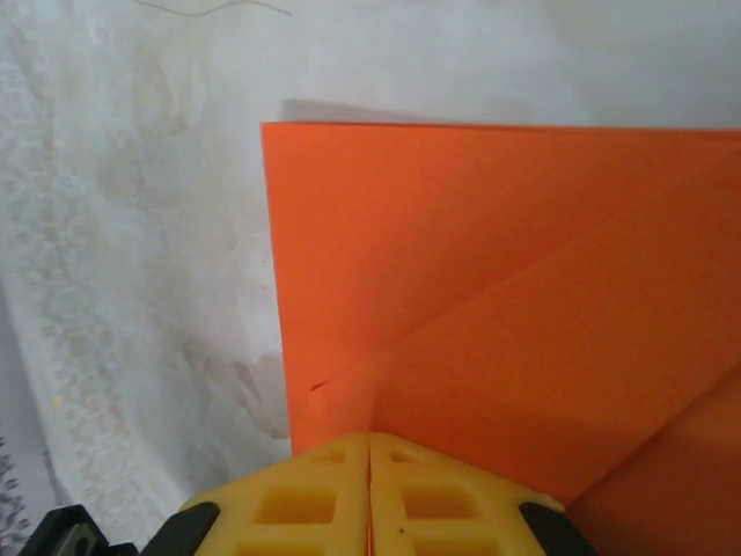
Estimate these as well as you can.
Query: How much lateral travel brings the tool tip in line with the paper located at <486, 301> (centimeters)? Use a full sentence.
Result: Seen from the wrist camera, the paper located at <486, 301> is offset from the fingertips by 1.6 cm to the right.
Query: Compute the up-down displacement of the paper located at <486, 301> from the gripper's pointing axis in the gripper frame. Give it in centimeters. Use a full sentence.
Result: In the wrist view, the vertical jog that puts the tool tip in line with the paper located at <486, 301> is 4.1 cm up.
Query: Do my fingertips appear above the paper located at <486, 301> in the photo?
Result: No.
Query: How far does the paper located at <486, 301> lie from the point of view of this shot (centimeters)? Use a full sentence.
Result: The z-distance from the camera to the paper located at <486, 301> is 6.6 cm.
